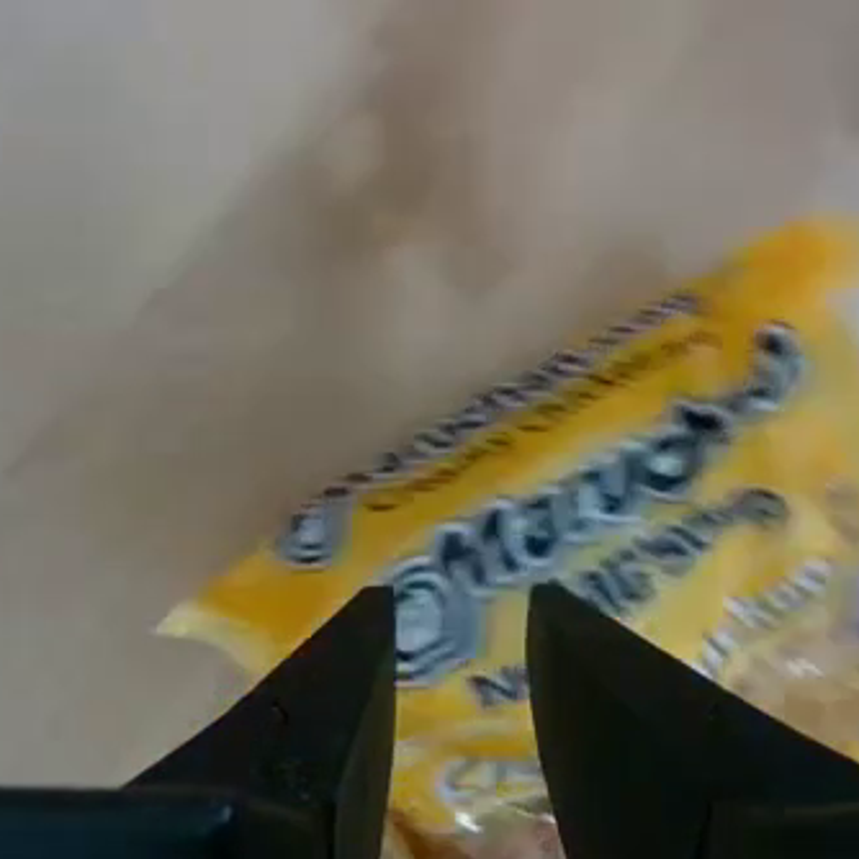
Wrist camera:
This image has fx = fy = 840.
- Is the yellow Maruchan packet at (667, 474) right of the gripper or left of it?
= right
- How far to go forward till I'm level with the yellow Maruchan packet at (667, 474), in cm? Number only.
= 3.2
